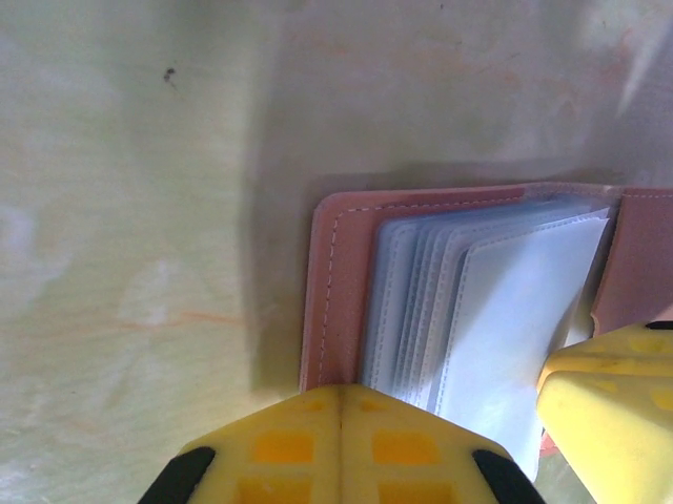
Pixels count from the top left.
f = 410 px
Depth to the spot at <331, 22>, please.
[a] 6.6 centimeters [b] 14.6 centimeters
a
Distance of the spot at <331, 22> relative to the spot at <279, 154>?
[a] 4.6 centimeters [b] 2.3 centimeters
b
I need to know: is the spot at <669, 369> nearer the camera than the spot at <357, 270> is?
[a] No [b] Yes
a
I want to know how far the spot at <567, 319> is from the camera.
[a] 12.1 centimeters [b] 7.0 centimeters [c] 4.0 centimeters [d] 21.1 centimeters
a
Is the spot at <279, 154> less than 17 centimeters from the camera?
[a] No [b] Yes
b
